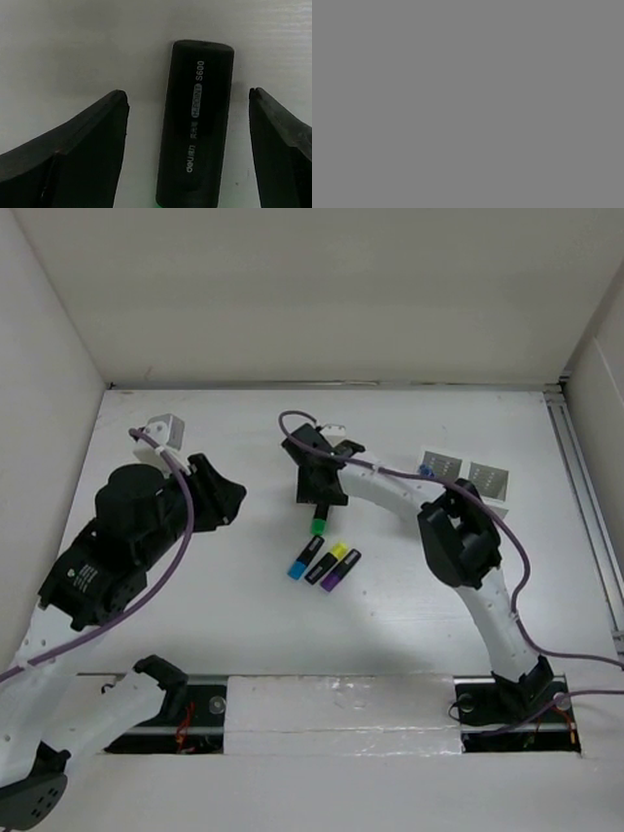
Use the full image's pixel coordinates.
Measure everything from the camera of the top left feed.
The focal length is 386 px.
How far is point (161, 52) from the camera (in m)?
0.154
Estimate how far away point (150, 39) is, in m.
0.152
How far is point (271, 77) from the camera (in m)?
0.154
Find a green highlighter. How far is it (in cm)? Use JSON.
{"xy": [195, 143], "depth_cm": 15.0}
